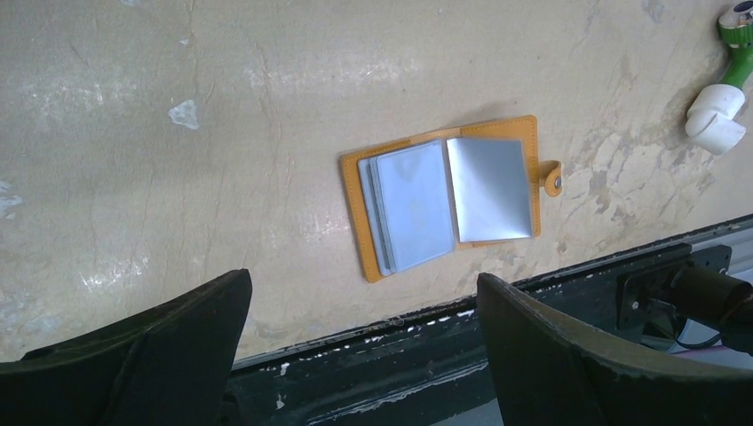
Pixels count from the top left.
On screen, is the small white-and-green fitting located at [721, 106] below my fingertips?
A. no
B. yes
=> A
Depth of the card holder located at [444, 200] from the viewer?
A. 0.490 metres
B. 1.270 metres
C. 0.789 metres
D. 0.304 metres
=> D
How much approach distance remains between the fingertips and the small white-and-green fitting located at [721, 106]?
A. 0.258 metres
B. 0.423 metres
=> A
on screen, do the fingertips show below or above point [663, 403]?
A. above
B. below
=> A
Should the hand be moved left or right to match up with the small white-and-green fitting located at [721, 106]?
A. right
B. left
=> A
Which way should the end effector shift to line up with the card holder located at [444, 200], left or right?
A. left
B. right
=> B
